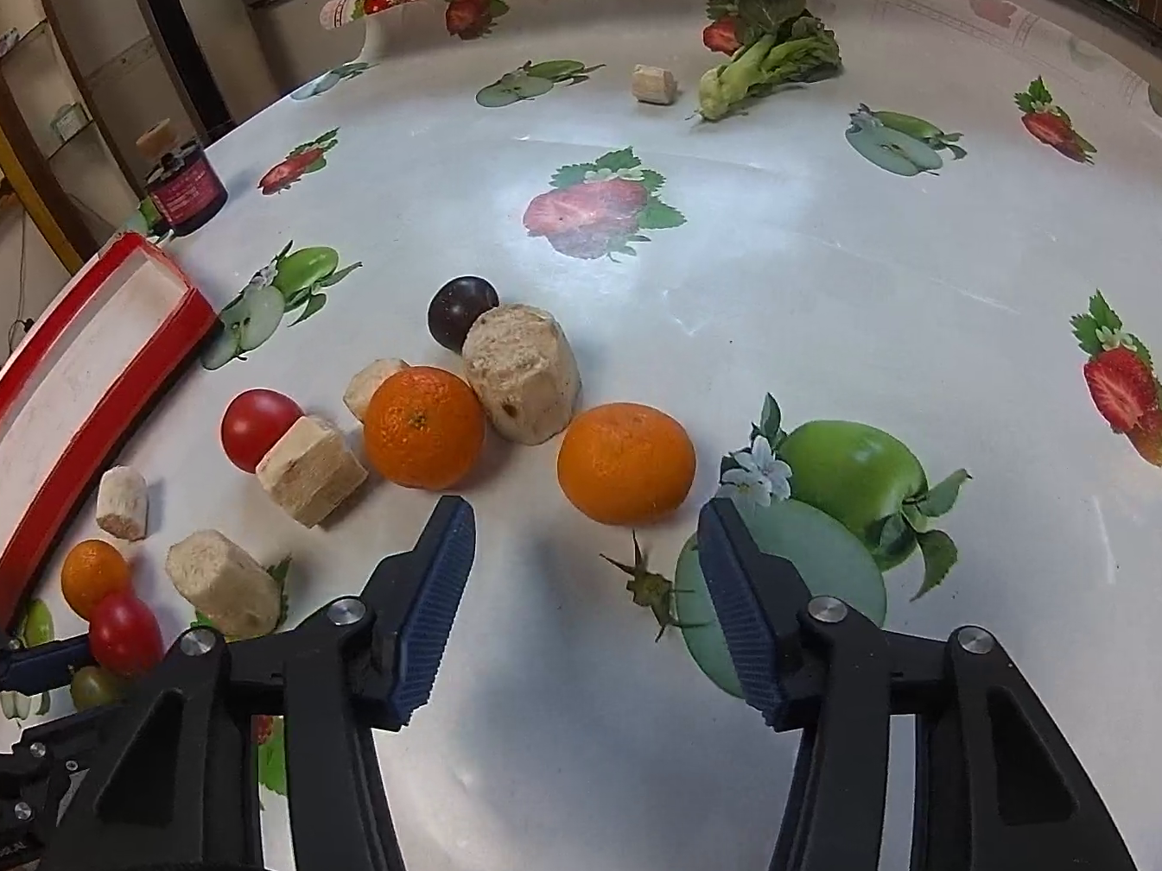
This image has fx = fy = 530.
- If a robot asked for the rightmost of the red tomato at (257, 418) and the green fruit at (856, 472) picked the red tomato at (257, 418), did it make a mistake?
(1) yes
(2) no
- (1)
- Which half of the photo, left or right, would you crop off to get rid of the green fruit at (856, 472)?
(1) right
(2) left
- (1)
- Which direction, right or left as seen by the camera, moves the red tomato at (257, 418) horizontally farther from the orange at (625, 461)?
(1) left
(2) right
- (1)
